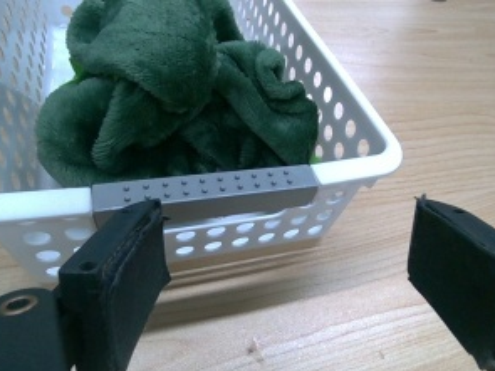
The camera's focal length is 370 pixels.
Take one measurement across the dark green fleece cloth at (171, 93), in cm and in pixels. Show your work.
True size ≈ 12.4 cm
Edge pixels: (52, 93), (304, 93)
Size in the image = 304 - 52 = 252 px
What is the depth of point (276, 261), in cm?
20.1
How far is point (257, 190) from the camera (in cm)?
13.0
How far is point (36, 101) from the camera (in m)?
0.219
